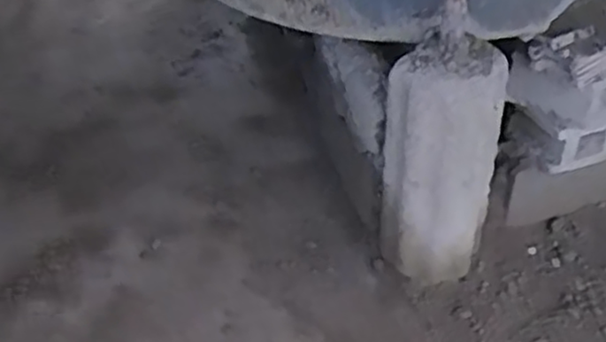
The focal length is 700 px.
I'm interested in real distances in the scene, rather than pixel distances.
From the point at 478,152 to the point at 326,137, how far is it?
608 millimetres

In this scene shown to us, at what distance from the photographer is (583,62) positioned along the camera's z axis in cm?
150.2

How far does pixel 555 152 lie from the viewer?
167.8cm

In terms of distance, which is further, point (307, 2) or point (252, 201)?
point (252, 201)

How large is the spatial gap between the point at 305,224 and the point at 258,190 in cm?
19.8

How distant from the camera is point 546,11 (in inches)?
59.75

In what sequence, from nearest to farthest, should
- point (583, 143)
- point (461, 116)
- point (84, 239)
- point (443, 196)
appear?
1. point (461, 116)
2. point (443, 196)
3. point (583, 143)
4. point (84, 239)

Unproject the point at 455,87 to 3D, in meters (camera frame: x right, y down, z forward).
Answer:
(0.280, -0.153, 1.326)

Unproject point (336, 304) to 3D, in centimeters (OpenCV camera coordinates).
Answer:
(7.9, 31.7, 166.9)

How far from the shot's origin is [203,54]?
2700mm

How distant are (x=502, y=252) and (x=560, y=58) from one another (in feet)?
1.644

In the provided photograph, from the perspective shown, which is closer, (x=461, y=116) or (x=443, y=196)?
(x=461, y=116)

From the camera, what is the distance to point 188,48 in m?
2.876

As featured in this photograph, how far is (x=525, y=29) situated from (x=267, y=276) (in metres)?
0.813

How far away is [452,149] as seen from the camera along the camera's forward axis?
53.22 inches

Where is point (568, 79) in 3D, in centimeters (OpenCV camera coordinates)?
(56.7, -19.5, 155.3)

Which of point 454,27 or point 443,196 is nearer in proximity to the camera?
point 454,27

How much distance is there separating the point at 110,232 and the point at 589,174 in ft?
4.043

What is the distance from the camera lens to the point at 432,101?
1.359m

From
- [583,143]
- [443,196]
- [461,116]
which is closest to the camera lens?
[461,116]

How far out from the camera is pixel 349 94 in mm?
1777

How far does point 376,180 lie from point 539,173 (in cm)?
38.4

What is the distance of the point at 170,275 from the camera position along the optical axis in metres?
1.764
